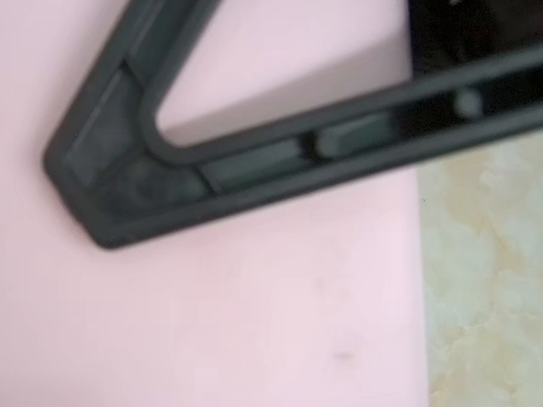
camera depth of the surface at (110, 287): 0.06 metres
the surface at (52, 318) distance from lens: 0.06 metres
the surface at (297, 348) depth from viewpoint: 0.07 metres
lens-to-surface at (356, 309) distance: 0.07 metres
